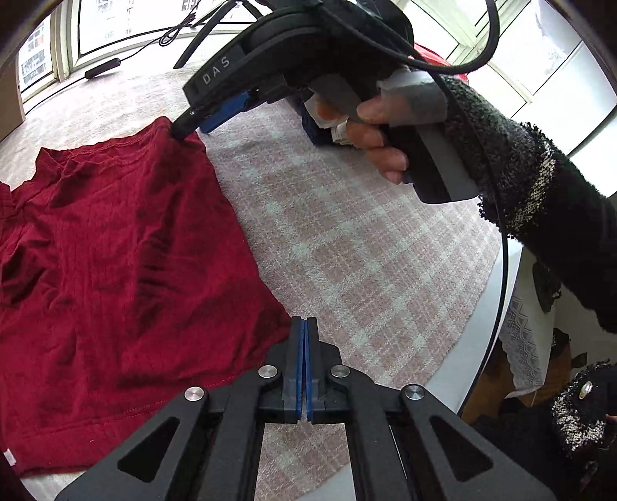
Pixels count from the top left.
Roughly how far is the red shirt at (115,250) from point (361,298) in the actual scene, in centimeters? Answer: 17.9
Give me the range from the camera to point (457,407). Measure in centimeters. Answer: 16.4
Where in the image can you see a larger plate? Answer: Not in this picture.
